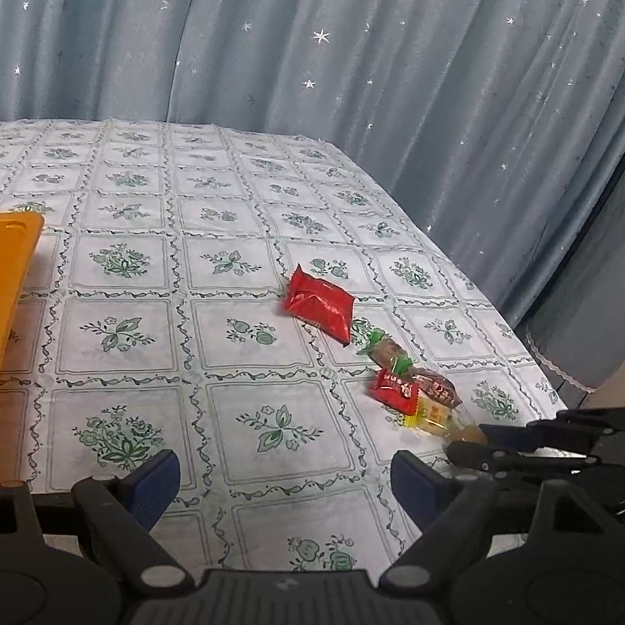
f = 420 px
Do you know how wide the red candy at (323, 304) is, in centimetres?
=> 3.8 cm
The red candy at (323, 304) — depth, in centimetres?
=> 33.3 cm
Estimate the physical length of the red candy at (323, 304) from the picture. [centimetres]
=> 5.9 cm
